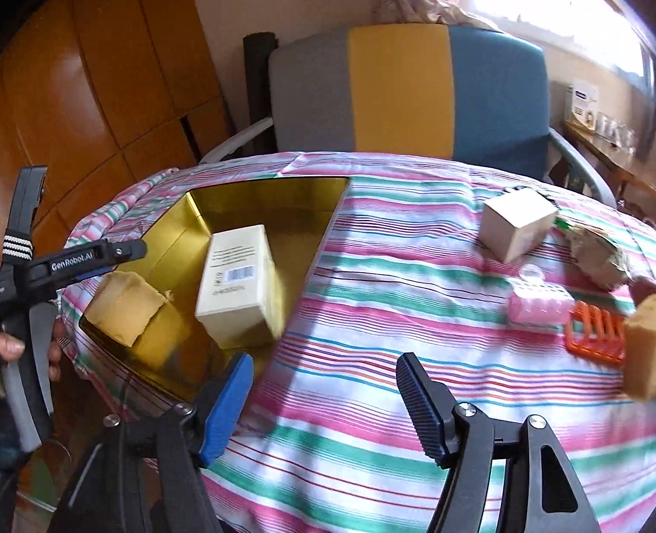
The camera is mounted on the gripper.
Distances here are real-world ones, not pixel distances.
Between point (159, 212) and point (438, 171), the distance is 55.7 cm.
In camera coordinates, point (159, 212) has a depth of 48.4 cm.
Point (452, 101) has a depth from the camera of 71.1 cm.
